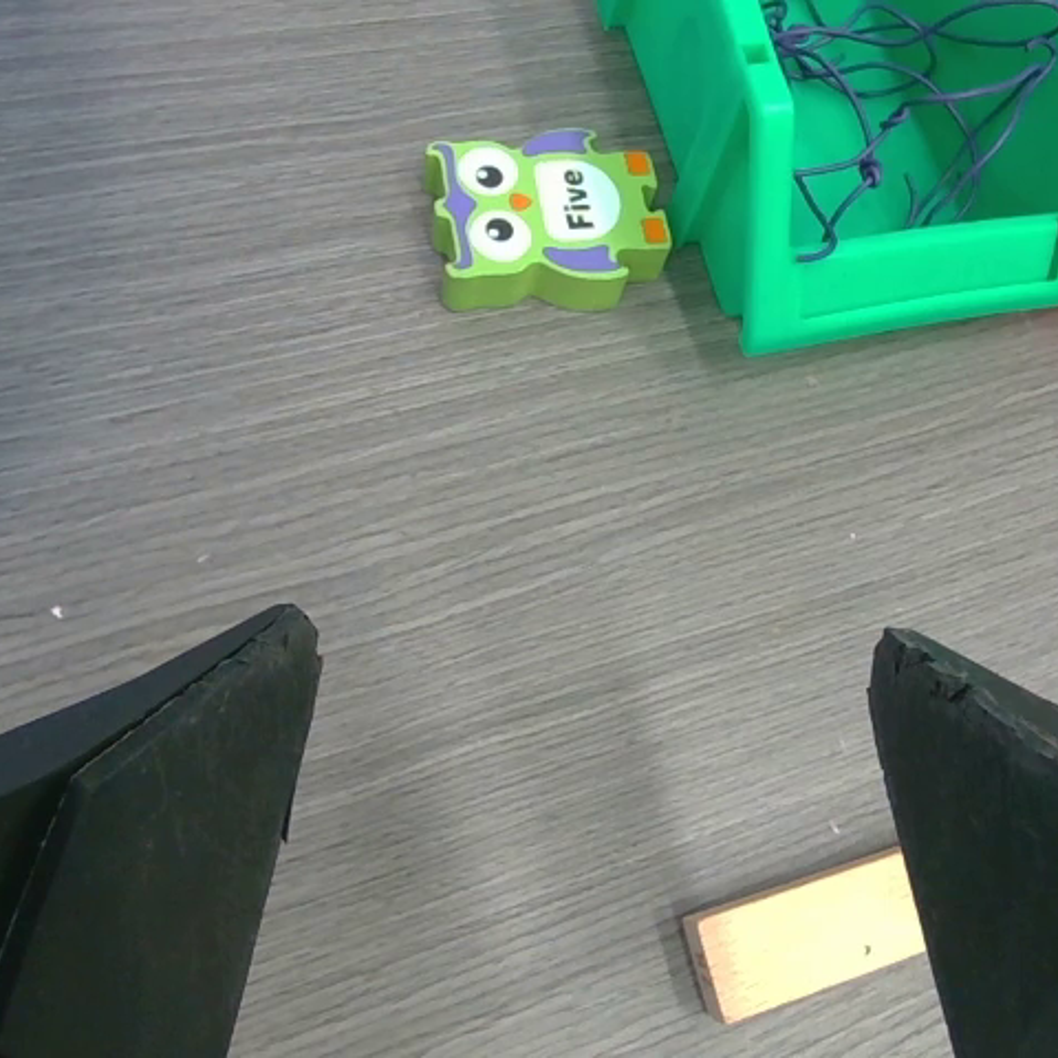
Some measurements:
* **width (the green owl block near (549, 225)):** 6.7 cm
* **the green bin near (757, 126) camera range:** 23.6 cm
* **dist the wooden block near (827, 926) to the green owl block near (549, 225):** 20.7 cm
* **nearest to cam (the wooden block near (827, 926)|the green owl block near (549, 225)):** The wooden block
